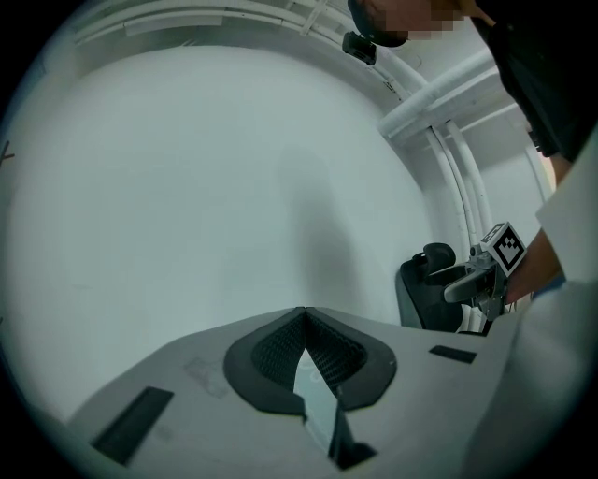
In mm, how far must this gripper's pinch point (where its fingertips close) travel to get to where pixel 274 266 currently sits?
284

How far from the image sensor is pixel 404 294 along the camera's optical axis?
58.9 centimetres

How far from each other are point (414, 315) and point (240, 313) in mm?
803

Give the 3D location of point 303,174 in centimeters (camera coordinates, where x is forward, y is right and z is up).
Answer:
(48.1, 1.2, 22.6)

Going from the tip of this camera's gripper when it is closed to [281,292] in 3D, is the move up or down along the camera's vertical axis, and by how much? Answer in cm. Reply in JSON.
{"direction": "down", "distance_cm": 10.1}

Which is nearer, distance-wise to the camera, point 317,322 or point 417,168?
point 317,322

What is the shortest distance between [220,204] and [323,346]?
0.39 meters

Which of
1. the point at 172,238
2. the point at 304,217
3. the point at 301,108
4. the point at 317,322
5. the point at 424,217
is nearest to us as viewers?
the point at 317,322

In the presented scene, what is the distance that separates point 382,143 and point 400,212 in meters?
0.55

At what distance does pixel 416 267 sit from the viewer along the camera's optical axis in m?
0.63

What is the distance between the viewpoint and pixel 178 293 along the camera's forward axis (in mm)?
264

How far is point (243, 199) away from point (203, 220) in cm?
12.2

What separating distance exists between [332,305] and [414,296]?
1.553 ft

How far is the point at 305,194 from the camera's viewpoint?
46.9 cm

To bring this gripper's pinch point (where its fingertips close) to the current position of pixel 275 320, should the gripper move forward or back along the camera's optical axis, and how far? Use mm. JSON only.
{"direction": "back", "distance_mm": 23}

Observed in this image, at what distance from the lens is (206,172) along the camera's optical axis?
0.34 m

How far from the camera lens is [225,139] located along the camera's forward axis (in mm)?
375

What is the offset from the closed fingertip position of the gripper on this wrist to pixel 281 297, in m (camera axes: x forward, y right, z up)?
(0.264, -0.058, -0.116)

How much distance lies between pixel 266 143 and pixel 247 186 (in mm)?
193

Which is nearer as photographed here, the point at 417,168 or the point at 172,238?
the point at 172,238

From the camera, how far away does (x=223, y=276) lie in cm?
32.0

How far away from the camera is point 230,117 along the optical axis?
1.283 ft

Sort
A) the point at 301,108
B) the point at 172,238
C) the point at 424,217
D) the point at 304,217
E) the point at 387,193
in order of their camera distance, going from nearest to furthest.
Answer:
the point at 172,238
the point at 304,217
the point at 301,108
the point at 387,193
the point at 424,217

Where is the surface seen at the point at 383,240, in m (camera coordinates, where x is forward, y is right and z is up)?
(0.619, 0.402, -0.017)

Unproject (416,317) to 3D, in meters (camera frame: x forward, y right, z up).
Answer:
(0.542, 0.596, -0.412)

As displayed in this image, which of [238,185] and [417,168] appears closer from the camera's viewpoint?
[238,185]

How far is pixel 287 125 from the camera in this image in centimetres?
49.2
